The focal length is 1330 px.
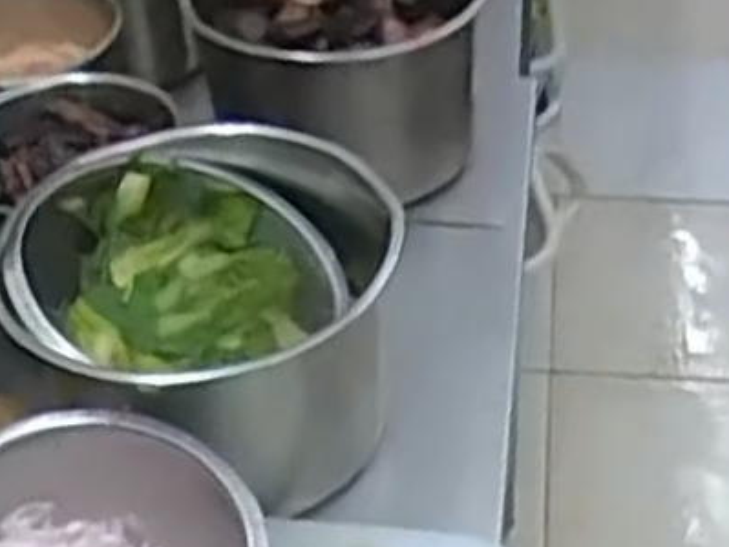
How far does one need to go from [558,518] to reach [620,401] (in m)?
0.243

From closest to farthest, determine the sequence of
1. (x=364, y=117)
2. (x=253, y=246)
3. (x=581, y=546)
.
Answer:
(x=253, y=246), (x=364, y=117), (x=581, y=546)

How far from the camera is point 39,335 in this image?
1.809 ft

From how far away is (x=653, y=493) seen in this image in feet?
5.567

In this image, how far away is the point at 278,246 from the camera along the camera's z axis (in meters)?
0.651

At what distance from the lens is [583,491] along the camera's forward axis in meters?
1.680

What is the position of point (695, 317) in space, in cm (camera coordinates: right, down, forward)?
(49.2, 6.5, 197.6)

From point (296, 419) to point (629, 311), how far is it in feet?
4.493

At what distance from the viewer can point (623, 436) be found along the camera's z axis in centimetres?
177.1

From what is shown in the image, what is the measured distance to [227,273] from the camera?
63.1 centimetres

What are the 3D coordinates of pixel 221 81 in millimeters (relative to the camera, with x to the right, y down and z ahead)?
(-80, -107, 764)

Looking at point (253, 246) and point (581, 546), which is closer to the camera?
point (253, 246)

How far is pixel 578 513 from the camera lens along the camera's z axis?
1.662 meters

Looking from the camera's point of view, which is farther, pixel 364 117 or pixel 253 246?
pixel 364 117

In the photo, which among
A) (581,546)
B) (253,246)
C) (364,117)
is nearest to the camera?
(253,246)

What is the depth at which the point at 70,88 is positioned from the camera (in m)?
0.737

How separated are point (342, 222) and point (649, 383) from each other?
4.284 feet

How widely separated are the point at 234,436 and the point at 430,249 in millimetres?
209

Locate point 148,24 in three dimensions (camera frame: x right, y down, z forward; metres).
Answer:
(-0.136, -0.156, 0.862)

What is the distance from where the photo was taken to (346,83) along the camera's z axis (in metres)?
0.734

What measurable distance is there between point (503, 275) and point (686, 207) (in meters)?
1.472

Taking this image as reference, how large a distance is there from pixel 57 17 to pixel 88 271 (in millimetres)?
275
